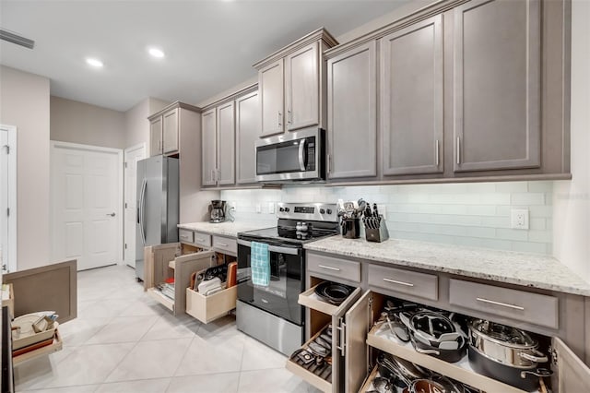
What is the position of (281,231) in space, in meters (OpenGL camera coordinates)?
(-0.13, -0.34, -2.32)

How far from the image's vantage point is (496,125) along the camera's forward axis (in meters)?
1.32

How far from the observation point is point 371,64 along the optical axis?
5.76 ft

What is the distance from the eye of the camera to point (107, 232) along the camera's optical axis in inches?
166

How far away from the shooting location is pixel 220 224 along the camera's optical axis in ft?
10.1

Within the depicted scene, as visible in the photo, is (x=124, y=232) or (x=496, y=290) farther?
(x=124, y=232)

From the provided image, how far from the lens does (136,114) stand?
158 inches

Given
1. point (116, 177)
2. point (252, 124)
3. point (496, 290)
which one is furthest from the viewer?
point (116, 177)

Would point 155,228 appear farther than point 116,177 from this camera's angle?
No

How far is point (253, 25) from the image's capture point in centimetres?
215

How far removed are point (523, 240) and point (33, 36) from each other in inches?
175

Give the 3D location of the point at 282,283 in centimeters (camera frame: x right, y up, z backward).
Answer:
(-10, -68, -187)

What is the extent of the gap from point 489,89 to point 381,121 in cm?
61

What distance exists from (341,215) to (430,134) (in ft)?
2.84

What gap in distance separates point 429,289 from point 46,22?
12.1ft

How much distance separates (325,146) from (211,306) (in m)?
1.68

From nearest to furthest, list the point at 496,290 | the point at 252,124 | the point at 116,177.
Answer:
the point at 496,290 → the point at 252,124 → the point at 116,177

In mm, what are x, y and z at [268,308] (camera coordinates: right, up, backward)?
(-214, -912, -1949)

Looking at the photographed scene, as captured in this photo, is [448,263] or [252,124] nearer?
[448,263]

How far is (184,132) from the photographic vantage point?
315 cm

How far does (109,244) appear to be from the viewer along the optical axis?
4.24 meters

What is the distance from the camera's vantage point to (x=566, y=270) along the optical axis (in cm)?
114

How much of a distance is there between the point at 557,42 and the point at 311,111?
1.42 m
